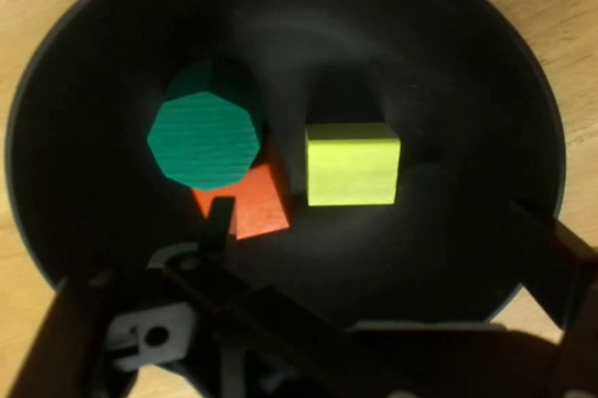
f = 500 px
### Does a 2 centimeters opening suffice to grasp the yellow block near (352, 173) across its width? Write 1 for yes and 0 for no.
0

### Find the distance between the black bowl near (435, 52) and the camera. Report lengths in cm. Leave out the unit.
17.8

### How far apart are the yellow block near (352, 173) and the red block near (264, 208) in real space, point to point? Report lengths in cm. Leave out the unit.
3.7

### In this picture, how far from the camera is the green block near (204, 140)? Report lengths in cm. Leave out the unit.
17.3

